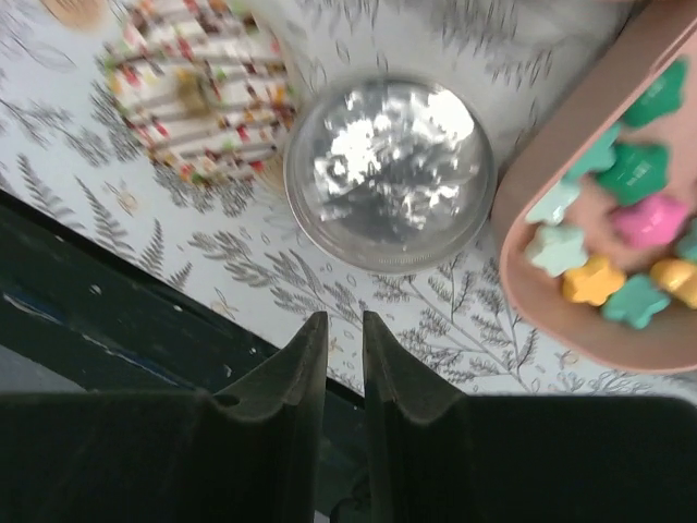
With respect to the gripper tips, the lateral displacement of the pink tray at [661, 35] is nine centimetres right.
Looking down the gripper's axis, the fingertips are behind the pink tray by four centimetres.
